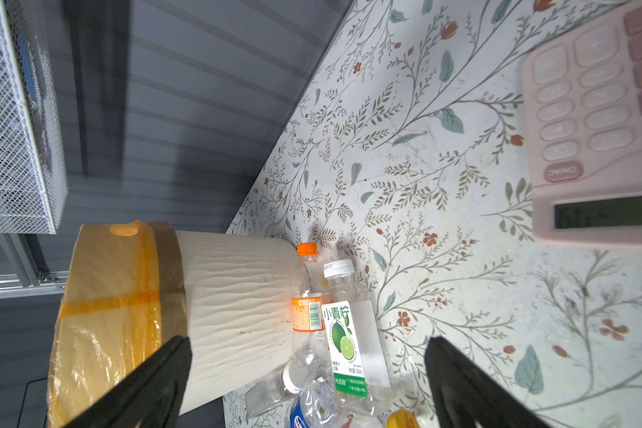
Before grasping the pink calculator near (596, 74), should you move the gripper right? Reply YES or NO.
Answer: YES
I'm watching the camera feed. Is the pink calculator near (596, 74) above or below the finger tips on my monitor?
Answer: above
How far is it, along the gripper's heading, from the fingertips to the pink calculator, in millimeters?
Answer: ~113 mm
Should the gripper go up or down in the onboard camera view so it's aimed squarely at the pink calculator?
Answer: up
